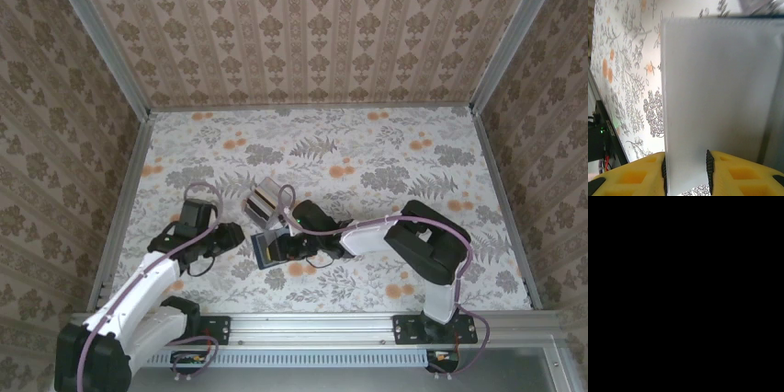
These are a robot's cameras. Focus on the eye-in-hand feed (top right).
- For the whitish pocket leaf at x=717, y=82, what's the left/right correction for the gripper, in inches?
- Roughly 0.6 inches right.
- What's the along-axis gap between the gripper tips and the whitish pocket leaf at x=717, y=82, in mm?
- 14 millimeters along the approach axis.
